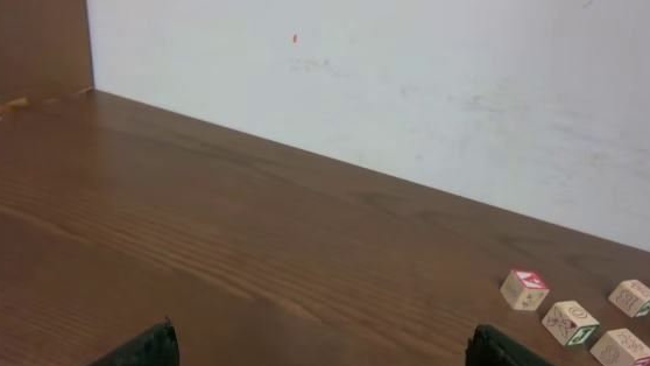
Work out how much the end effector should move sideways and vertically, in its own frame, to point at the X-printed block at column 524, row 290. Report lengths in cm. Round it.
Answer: The gripper should go 20 cm right and 17 cm down.
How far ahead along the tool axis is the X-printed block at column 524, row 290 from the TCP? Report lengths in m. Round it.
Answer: 0.24 m.
